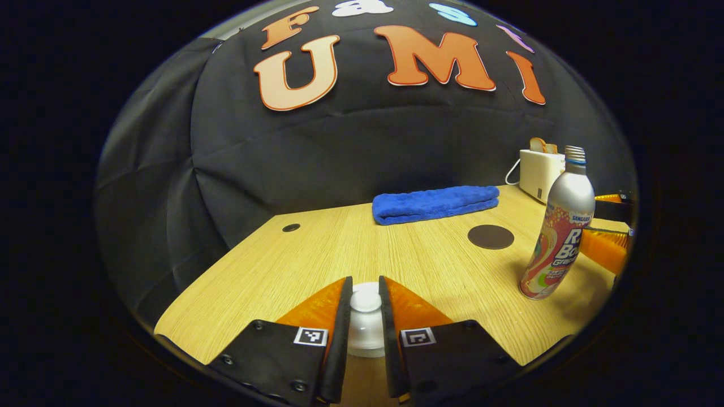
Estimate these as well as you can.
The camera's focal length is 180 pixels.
<question>Range to the spot at (410, 180)?</question>
<answer>Close to 56.0 centimetres.</answer>
<question>For this image, is the camera closer to the spot at (311, 321) or not, when compared with the spot at (491, 112)? Yes or no?</question>
<answer>yes</answer>
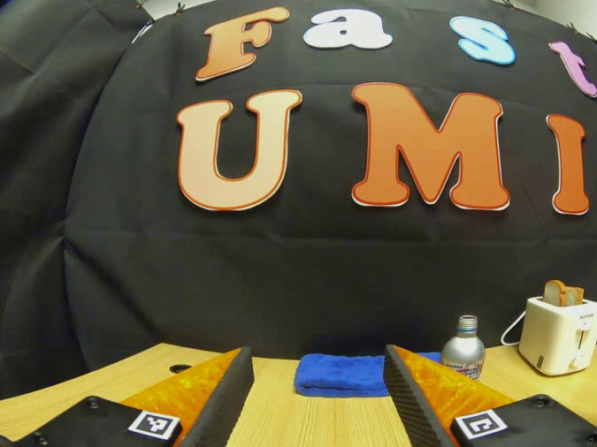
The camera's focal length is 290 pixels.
<question>Range to the spot at (251, 91)?</question>
<answer>Close to 65.0 centimetres.</answer>
